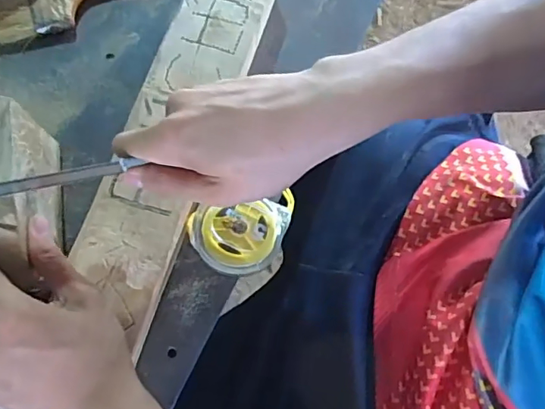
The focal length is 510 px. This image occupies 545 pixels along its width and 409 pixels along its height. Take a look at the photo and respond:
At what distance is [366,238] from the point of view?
0.43 meters

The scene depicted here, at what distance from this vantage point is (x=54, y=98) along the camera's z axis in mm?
433

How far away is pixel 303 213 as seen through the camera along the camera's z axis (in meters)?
0.45

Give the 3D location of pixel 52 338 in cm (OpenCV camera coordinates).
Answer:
(-12.2, 7.5, 28.2)

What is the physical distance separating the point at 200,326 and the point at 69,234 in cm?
12.8

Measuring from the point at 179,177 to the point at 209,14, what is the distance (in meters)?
0.20

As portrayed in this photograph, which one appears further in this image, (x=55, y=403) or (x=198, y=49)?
(x=198, y=49)

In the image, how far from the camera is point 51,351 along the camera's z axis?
27.8 centimetres

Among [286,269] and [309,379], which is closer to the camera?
[309,379]

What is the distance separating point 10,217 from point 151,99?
0.496 ft

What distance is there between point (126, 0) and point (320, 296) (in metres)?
0.32

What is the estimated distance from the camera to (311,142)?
29.1cm

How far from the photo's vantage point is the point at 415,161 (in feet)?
1.47

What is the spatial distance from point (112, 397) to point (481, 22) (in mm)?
301

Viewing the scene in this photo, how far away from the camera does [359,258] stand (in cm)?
42.2

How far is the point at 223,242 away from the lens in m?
0.37

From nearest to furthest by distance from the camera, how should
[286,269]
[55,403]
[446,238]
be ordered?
1. [55,403]
2. [446,238]
3. [286,269]

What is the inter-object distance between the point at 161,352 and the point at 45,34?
0.30 metres

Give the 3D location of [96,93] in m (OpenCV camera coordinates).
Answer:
(-0.152, -0.096, 0.437)

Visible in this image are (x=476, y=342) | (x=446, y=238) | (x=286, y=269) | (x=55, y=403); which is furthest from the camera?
(x=286, y=269)

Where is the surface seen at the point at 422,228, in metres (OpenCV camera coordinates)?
(0.122, 0.019, 0.422)

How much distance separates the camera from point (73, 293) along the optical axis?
30.9cm
